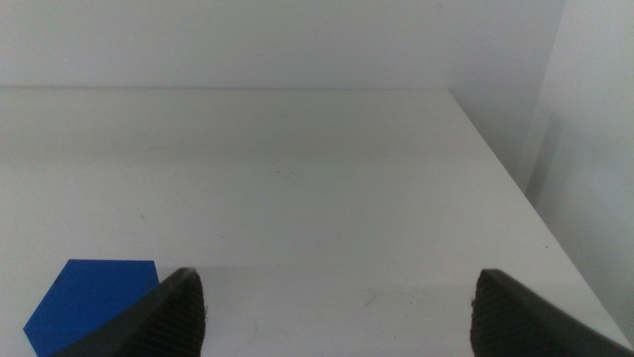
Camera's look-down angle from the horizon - 33 deg
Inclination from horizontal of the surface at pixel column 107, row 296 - 2 deg
